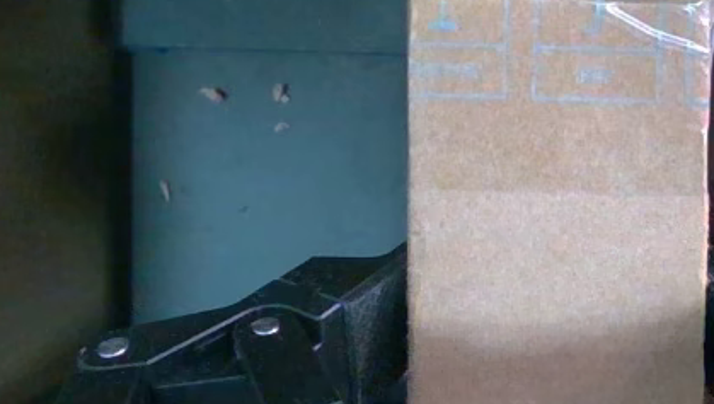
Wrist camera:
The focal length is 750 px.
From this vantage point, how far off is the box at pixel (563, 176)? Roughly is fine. 0.12 m
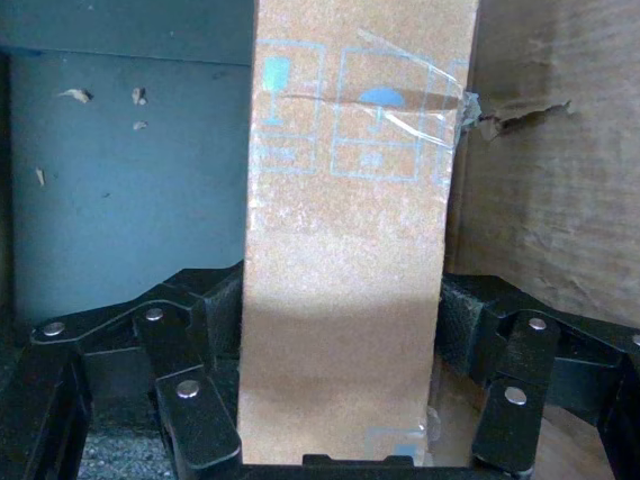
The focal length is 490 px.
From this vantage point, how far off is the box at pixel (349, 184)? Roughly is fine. 0.13 m
